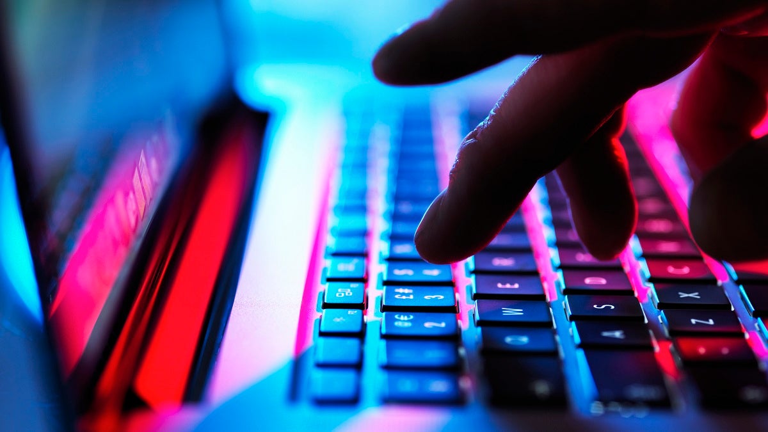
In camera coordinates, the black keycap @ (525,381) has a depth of 16 centimeters.
